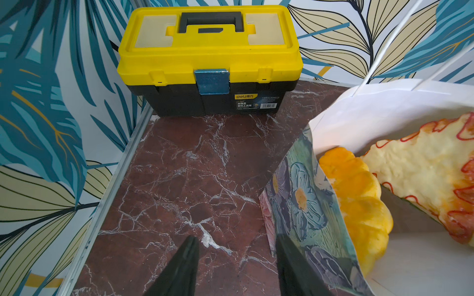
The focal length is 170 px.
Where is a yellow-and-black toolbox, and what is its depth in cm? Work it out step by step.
Pixel: (208, 60)
Edge pixels: (119, 62), (301, 59)
Apparent size = sqrt((301 - 119)^2 + (62 - 59)^2) = 182 px
Real size ≈ 34.9 cm
Depth = focal length * real size / apparent size = 170 * 34.9 / 182 = 32.6 cm
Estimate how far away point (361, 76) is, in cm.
51.0
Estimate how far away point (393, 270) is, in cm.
14.4
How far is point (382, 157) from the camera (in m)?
0.22
